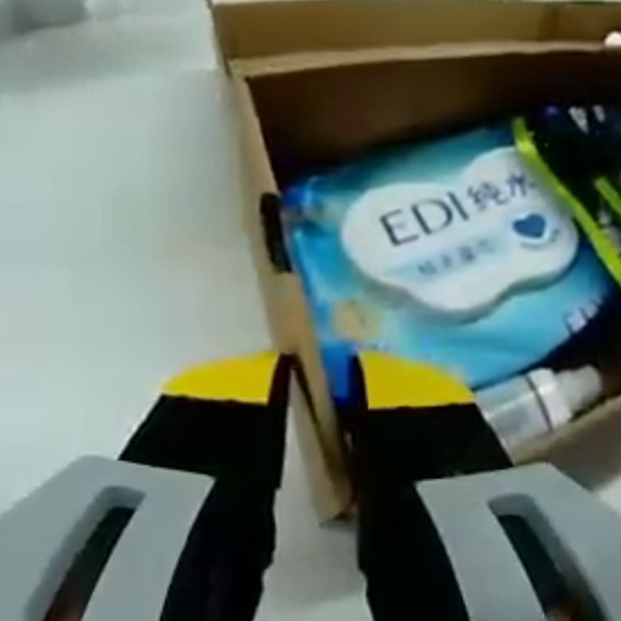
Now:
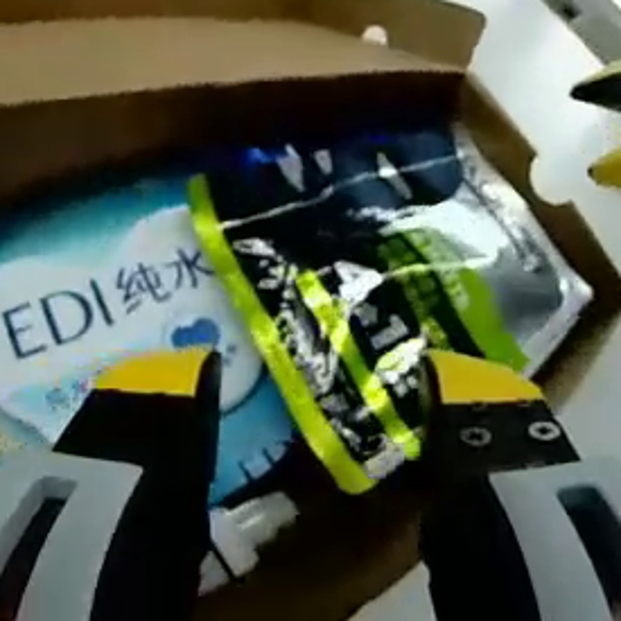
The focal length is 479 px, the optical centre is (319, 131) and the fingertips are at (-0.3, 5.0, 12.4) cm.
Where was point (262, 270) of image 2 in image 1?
[572, 181]
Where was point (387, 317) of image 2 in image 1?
out of view
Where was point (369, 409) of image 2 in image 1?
out of view
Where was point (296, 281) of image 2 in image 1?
[599, 189]
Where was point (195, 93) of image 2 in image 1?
[508, 59]
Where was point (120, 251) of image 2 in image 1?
[467, 173]
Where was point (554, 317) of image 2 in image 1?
out of view
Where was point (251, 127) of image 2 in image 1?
[542, 95]
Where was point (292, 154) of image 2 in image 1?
[577, 108]
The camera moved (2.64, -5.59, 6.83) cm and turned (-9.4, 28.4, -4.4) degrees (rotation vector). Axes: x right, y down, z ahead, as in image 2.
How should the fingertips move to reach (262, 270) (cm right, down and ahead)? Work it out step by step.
In image 1: (572, 181)
Lens distortion: large, but it has little effect on this depth
With the camera's turn undone = (572, 181) rotated by (9.4, -28.4, 4.4) degrees = (313, 108)
Shift in y = 108 - 270 = -162 px
Pixels from centre = 108 - 131 = -23 px
Depth = (focal length · move down - pixels from centre · move ahead) / shift = (479 · (-5.59) - (-23) · 6.83) / (-162) = (-2677.61 - (-157.09)) / (-162) = -2520.52 / (-162) = 15.6 cm
Right of the camera ≈ -1.9 cm
Down from the camera ≈ 4.7 cm
From the fingertips = (right, down, depth) - fingertips = (-1.9, 4.7, 15.6) - (-0.3, 5.0, 12.4) = (-1.6, -0.3, 3.2) cm
Between the fingers? no
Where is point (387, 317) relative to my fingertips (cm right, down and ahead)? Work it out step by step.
In image 1: out of view, so can't triangulate
Depth by eye ≈ 15.8 cm
Right of the camera ≈ 2.4 cm
Down from the camera ≈ 6.5 cm
From the fingertips = (right, down, depth) - fingertips = (2.4, 6.5, 15.8) - (-0.3, 5.0, 12.4) = (2.7, 1.5, 3.4) cm
Between the fingers? no
